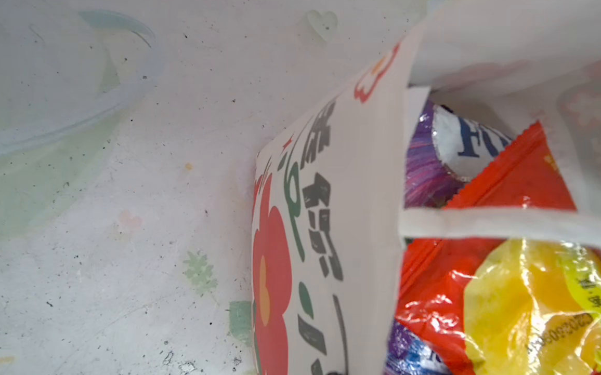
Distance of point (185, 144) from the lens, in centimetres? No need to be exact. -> It's 32 centimetres away.
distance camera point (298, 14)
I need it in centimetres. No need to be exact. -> Point (298, 14) sits about 37 centimetres away.
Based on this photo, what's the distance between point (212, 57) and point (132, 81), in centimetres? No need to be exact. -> Straight line: 7 centimetres.
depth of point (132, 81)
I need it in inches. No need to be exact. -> Roughly 12 inches from the viewpoint.
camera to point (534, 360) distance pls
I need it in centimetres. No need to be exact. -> 11 centimetres.
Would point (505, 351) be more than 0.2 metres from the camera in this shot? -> Nope.
